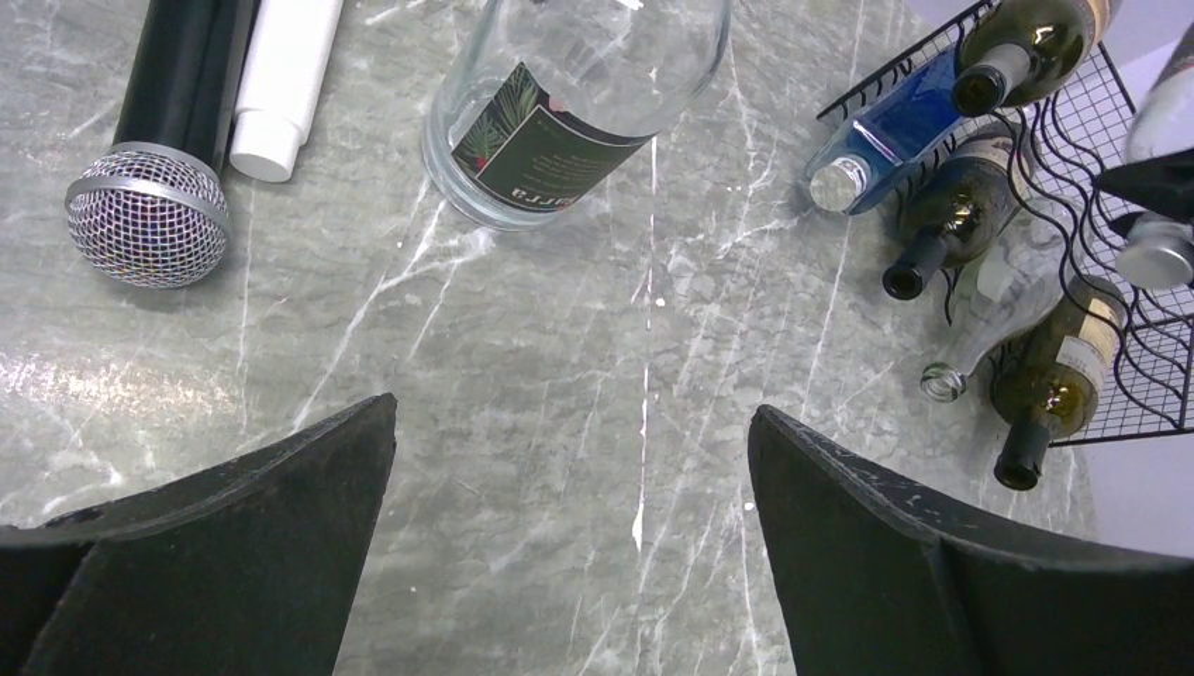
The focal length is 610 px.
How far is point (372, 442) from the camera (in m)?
0.135
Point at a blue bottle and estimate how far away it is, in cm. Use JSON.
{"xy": [880, 144], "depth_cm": 43.6}
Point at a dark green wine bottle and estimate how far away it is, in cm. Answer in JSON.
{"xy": [1051, 380], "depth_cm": 51.7}
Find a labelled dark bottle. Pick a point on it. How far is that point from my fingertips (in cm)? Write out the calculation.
Where the fingertips would meet: at (570, 413), depth ≈ 14.9 cm
Labelled dark bottle: at (963, 204), depth ≈ 49.2 cm
Ahead = object depth - fingertip depth = 49.2 - 14.9 = 34.3 cm
Right of the fingertips ≈ 30.7 cm
Down from the fingertips ≈ -12.9 cm
Total distance = √(ahead² + right² + down²) = √(34.3² + 30.7² + (-12.9)²) = 47.8 cm
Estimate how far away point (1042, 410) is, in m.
0.510
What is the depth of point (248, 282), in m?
0.268
